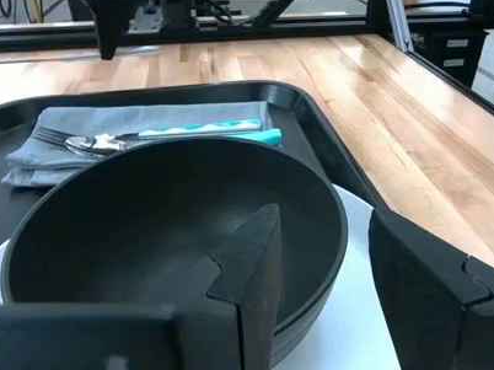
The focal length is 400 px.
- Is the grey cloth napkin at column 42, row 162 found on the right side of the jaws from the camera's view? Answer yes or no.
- no
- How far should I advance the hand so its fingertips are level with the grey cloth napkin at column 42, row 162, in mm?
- 222 millimeters
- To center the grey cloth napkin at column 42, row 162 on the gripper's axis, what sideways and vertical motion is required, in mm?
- 226 millimeters left, then 70 millimeters down
